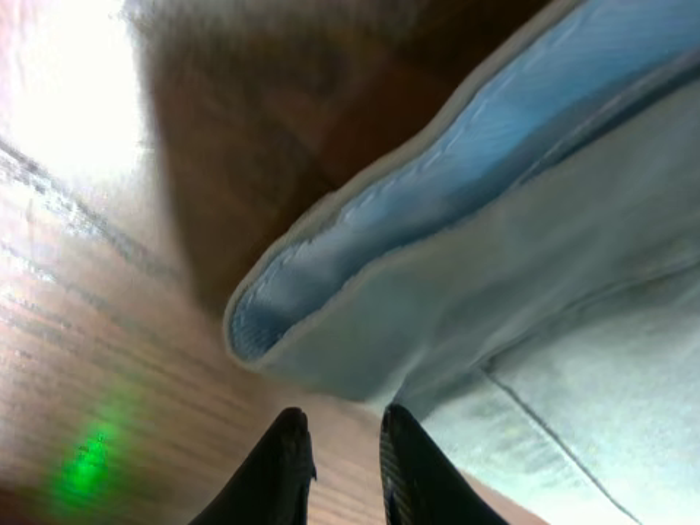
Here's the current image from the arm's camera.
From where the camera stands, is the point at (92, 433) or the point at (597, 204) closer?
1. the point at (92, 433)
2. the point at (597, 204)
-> 2
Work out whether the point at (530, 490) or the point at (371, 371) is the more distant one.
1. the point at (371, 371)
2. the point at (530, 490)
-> 2
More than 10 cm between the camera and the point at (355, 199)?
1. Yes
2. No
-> 2
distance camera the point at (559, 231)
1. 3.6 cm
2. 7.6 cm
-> 2
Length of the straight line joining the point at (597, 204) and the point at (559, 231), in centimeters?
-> 0.7 cm
